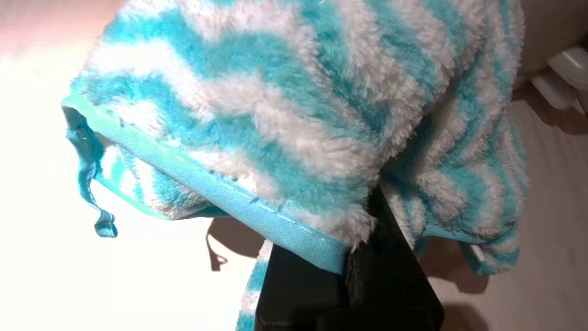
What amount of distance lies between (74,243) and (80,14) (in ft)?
0.963

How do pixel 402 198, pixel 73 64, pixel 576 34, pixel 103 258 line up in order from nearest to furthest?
pixel 402 198
pixel 576 34
pixel 103 258
pixel 73 64

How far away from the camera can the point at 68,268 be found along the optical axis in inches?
11.91

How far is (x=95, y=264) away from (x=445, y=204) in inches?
12.22

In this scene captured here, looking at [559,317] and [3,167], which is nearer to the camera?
[559,317]

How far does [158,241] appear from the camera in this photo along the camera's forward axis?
12.02 inches

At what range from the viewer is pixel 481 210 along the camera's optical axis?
4.85 inches

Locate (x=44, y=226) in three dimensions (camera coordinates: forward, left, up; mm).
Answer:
(320, 243, -60)

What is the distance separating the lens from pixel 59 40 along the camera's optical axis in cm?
40.8

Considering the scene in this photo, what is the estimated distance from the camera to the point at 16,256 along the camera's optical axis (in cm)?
31.1

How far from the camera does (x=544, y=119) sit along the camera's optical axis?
1.023ft

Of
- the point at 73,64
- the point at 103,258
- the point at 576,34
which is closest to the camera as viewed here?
the point at 576,34

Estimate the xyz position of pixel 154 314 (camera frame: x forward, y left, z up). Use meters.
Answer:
(0.281, 0.121, -0.128)

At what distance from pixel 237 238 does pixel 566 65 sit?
31.8cm

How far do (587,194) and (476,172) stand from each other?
256 mm

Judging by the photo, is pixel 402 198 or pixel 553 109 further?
pixel 553 109

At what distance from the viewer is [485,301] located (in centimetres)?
26.1

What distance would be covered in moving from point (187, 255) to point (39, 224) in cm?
15.5

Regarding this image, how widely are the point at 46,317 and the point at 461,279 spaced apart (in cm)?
36.2

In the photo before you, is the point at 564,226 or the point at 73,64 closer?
the point at 564,226

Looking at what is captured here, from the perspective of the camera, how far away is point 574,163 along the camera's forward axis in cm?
29.6

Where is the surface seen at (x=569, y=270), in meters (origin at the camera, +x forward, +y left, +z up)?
(0.264, -0.234, -0.089)

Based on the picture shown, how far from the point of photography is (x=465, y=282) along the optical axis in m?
0.267
